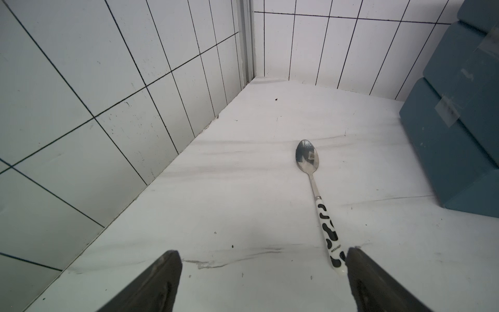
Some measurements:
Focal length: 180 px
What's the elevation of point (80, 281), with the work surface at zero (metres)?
0.000 meters
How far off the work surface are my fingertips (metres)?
0.110 meters
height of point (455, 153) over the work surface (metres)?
0.049 meters
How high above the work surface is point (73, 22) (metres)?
0.180 meters
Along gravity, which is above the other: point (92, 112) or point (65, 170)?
point (92, 112)
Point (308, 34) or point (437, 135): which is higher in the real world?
point (308, 34)
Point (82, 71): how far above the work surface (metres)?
0.137 meters
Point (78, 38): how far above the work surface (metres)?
0.166 meters
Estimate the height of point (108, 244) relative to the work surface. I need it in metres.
0.000 meters
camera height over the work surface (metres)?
0.214 meters
